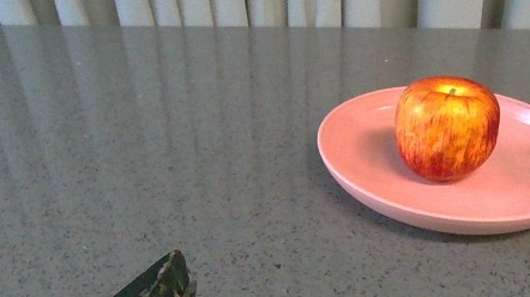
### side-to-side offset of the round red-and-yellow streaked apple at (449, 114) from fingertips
2.3 in right, roughly.

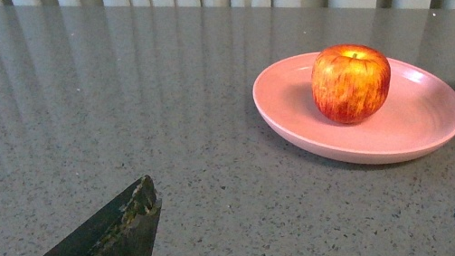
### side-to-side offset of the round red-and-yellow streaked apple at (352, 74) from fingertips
2.3 in right, roughly.

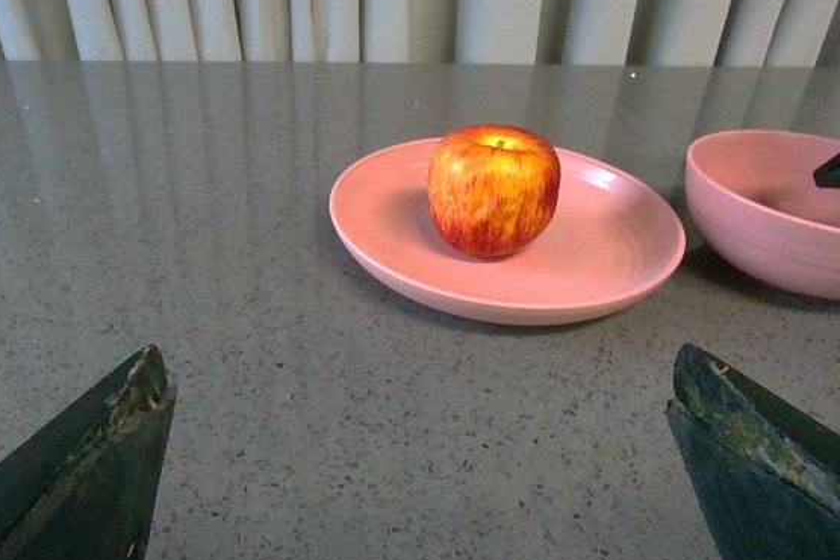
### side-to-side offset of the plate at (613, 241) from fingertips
5.5 in right, roughly.

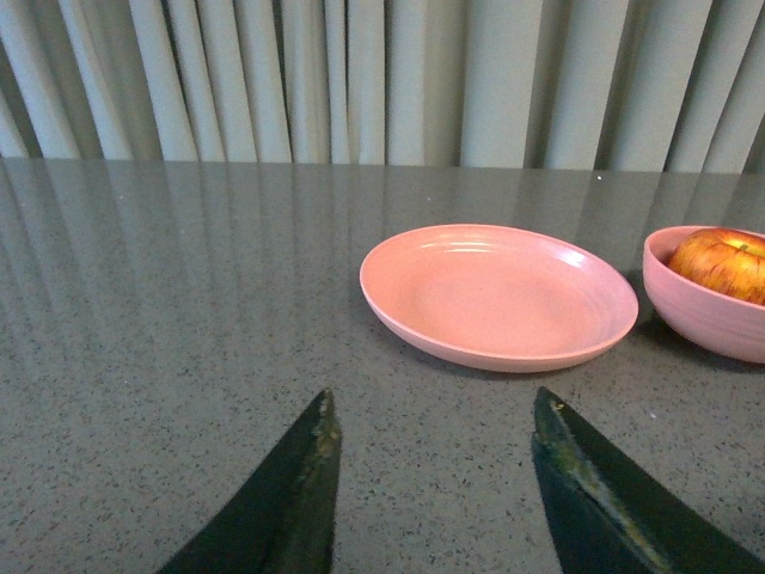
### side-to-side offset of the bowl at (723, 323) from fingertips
7.4 in right, roughly.

